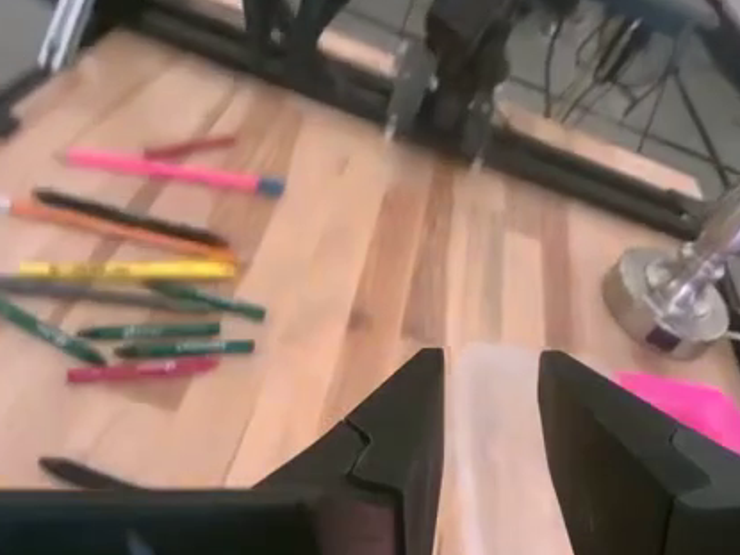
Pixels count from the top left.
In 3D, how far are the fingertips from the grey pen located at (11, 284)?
0.390 m.
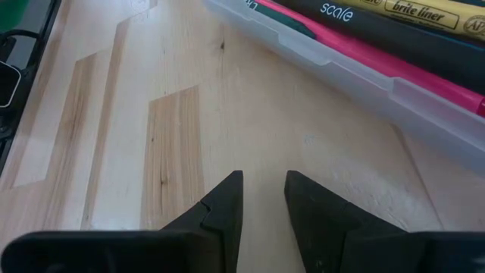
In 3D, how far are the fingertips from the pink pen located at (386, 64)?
0.064 m.
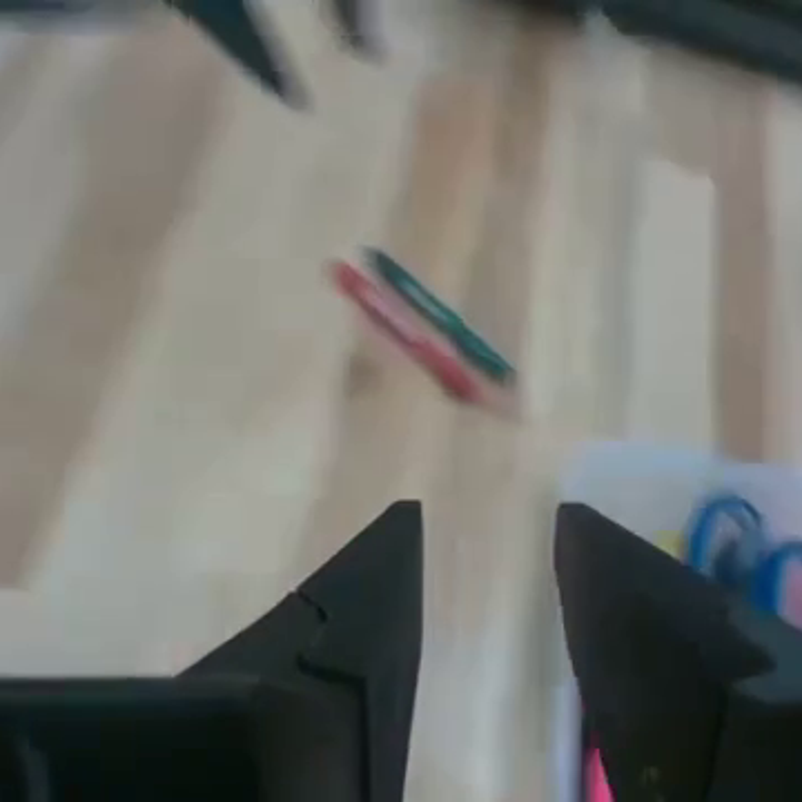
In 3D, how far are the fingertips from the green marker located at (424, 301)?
0.236 m.
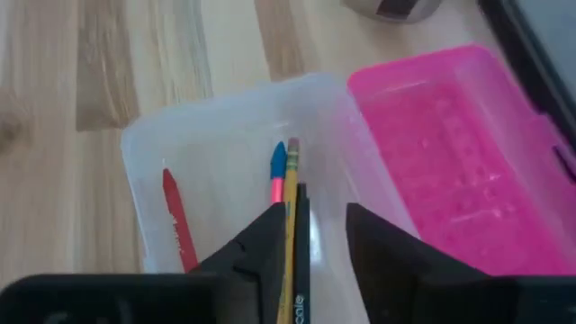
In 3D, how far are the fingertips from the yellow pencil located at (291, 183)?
0.071 m.
